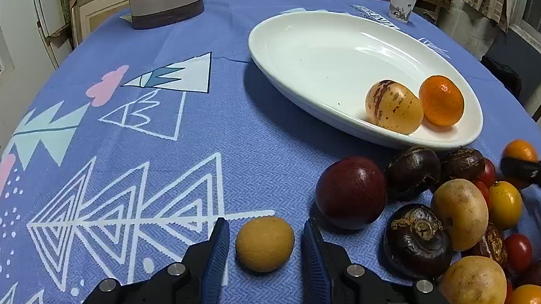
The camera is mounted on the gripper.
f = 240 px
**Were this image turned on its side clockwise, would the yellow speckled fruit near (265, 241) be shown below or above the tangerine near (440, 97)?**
above

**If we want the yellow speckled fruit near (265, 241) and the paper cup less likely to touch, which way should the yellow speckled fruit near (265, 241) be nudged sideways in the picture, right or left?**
left

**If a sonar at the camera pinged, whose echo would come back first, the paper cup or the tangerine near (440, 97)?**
the tangerine

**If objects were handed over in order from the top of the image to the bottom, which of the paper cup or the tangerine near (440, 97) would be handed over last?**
the tangerine

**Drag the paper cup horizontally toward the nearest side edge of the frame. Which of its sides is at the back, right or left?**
left

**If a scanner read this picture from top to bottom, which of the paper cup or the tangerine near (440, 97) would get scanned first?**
the paper cup

